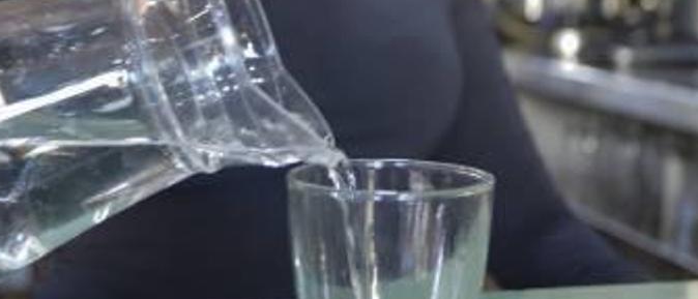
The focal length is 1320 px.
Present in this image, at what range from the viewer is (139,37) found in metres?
0.61

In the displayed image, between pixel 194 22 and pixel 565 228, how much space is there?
0.51 m

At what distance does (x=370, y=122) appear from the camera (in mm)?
1027

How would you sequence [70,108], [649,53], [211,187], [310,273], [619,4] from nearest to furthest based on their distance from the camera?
[310,273], [70,108], [211,187], [649,53], [619,4]

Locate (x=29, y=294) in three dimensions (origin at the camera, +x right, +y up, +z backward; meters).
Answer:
(-0.34, -0.15, -1.40)

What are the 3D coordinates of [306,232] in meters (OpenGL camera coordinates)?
(-0.02, -0.03, -0.51)

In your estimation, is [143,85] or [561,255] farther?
[561,255]

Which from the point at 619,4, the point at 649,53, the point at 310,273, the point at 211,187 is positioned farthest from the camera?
the point at 619,4

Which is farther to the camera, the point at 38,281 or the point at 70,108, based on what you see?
the point at 38,281

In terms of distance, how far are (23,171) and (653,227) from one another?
6.72 ft

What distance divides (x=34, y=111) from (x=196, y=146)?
0.28 ft

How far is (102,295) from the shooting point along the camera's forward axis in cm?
97

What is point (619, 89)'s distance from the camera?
2339mm

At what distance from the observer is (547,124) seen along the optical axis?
2957 mm

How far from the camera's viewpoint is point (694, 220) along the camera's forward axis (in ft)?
7.72

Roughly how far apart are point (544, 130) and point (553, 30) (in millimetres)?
331

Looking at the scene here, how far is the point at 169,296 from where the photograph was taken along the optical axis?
0.98 meters

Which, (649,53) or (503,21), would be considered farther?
(503,21)

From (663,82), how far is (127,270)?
1522 millimetres

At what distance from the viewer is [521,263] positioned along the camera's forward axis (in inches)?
40.9

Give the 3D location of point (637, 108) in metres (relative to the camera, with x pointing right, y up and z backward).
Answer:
(0.50, 0.07, -2.29)

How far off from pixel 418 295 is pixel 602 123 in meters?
2.27

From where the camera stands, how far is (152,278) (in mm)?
975
